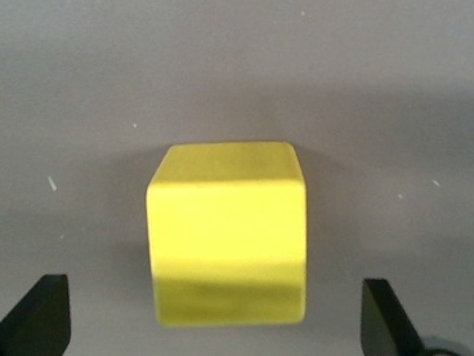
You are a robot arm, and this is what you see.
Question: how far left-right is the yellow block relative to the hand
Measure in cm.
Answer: Close to 0.2 cm right.

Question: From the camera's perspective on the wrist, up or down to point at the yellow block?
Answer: Direction: up.

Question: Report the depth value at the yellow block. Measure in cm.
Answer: It's 15.8 cm away.

